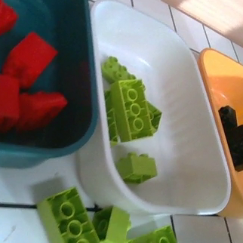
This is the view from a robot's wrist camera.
Prompt: Which side of the fingers is the white tray at pixel (191, 135) on, and how far over, in millimetres?
Response: Best guess: 97 millimeters right.

Prompt: After going 570 millimeters forward, am I still short of the white tray at pixel (191, 135)? True or false?
Response: False.

